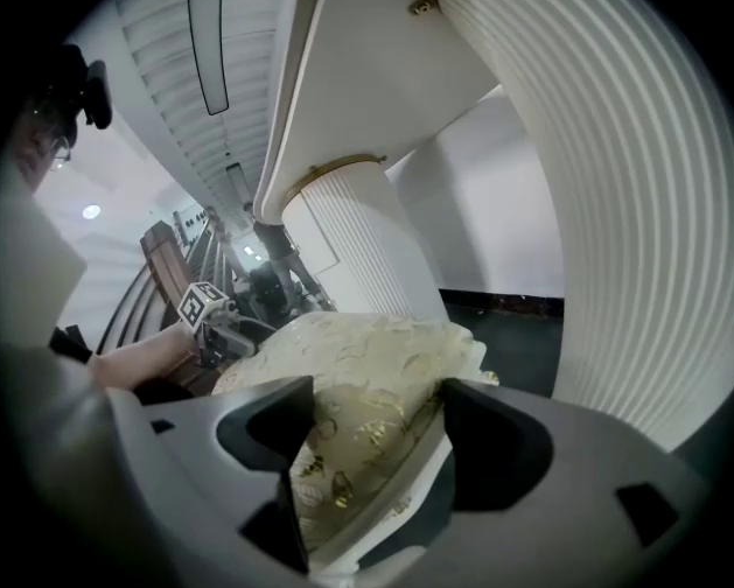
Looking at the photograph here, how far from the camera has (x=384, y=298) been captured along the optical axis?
20.66 inches

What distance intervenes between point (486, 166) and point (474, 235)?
0.263m

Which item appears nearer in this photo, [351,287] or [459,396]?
[459,396]

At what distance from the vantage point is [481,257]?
2.088ft

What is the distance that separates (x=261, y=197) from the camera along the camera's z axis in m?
0.446

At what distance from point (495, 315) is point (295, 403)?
2.813 ft

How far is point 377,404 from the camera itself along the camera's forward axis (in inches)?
3.27

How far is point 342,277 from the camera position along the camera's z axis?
533mm

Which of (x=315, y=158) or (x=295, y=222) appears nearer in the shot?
(x=315, y=158)

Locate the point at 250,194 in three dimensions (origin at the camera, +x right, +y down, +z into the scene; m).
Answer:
(-2.207, -1.871, 2.697)

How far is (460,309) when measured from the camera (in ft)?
2.742

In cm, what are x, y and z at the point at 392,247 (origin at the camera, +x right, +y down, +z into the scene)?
(7.5, -13.5, 49.9)

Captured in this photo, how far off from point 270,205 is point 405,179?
1.907 ft

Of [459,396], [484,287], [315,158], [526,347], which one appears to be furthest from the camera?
[484,287]

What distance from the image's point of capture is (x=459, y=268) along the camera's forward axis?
76.7 centimetres

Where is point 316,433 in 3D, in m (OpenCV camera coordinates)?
(-0.028, 0.078, 0.082)

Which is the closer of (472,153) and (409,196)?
(472,153)

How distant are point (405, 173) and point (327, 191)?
0.449 m

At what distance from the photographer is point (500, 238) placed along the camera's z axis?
0.529 metres

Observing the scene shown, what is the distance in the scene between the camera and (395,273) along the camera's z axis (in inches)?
19.90

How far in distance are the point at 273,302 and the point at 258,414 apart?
3682mm

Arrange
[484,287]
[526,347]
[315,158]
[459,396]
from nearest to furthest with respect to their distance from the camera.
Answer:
[459,396] < [315,158] < [526,347] < [484,287]

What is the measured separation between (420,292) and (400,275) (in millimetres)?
96
